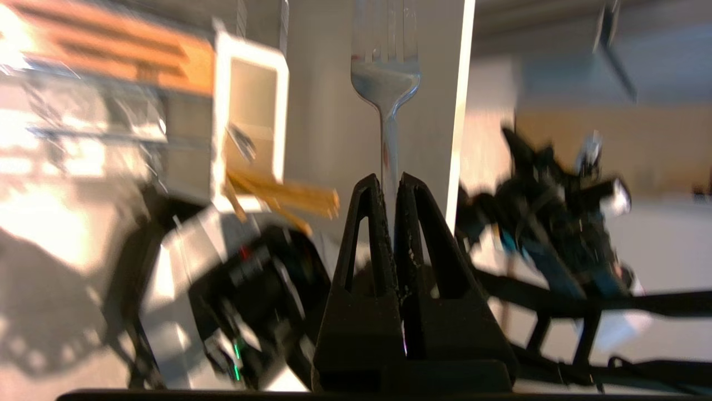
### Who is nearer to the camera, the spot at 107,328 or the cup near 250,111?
the cup near 250,111

